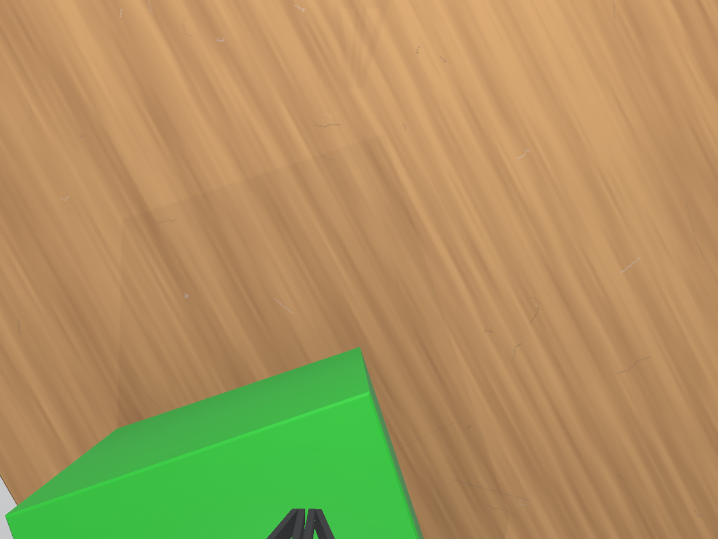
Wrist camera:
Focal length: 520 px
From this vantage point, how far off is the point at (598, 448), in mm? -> Roughly 248 millimetres from the viewpoint.
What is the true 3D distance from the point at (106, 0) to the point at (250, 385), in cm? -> Just about 18.5 centimetres.
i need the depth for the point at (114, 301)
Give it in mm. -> Around 238 millimetres.
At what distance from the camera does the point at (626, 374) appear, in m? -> About 0.248 metres.
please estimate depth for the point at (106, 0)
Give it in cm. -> I'd estimate 23.5 centimetres.
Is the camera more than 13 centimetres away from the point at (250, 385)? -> yes
